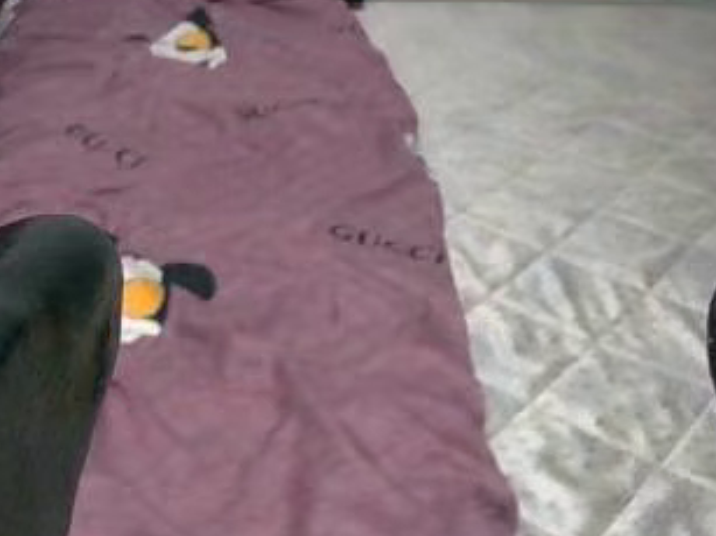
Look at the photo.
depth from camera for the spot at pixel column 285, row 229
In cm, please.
77.5 cm
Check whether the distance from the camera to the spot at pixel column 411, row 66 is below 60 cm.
nope
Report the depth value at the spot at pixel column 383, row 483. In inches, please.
21.1 in
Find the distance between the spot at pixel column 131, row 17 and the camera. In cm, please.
107.9 cm
